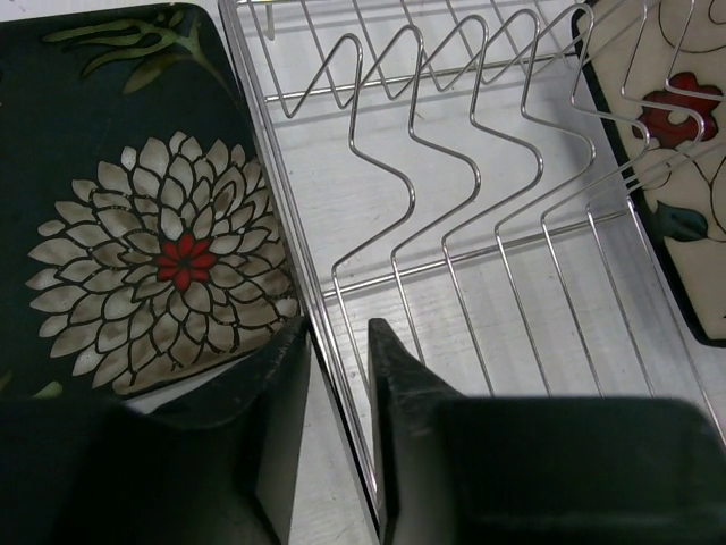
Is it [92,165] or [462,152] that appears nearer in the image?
[92,165]

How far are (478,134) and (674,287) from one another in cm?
14.6

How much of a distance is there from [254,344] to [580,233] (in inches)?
8.38

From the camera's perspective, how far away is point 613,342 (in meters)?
0.269

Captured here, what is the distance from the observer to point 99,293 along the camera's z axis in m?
0.215

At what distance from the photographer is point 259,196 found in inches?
8.94

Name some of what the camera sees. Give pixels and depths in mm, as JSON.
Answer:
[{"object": "black floral square plate", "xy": [136, 227], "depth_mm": 225}]

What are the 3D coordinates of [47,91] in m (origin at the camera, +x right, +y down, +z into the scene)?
(-0.160, -0.096, 0.229)

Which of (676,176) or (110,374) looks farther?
(676,176)

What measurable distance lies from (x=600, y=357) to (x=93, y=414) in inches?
11.32

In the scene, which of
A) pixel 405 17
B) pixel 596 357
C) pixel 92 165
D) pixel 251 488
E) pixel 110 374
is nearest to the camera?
pixel 251 488

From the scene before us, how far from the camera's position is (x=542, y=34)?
0.299 meters

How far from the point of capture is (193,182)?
0.234 meters

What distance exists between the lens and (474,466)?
3.3 cm

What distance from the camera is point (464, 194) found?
273 millimetres

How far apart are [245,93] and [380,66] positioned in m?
0.093

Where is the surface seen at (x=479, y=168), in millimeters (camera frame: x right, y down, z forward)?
(78, -68, 279)

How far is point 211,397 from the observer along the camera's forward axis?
0.079 m
